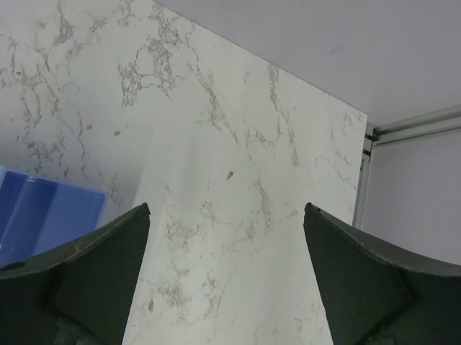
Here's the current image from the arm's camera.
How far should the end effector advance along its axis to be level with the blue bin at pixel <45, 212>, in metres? About 0.066 m.
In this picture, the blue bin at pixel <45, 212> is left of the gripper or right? Left.
